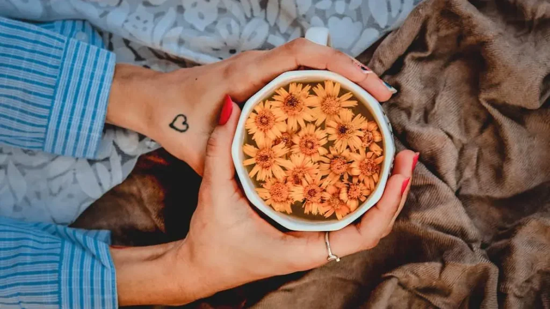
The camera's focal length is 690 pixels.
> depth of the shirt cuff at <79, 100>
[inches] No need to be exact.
19in.
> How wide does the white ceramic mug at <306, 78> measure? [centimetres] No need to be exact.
9cm.
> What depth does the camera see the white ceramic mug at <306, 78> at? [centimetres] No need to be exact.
41cm.
